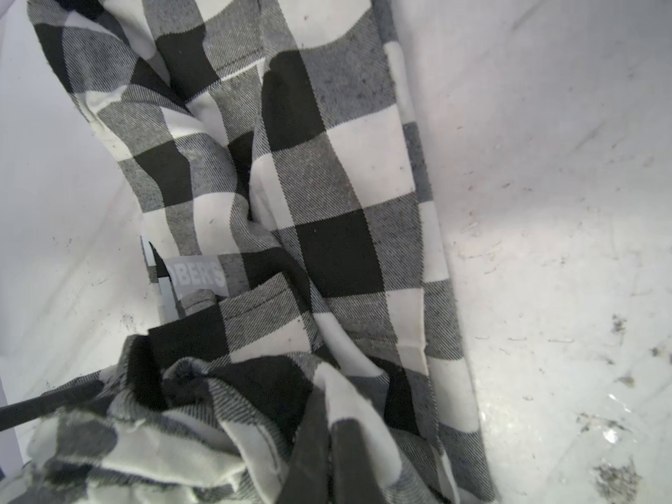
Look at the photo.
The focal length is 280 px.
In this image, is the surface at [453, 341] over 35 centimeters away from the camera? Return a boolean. False
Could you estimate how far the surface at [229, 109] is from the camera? Looks like 16.9 centimeters.
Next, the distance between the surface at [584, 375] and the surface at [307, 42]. They're about 19.4 centimeters apart.
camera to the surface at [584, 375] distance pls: Somewhere near 13.0 centimeters.
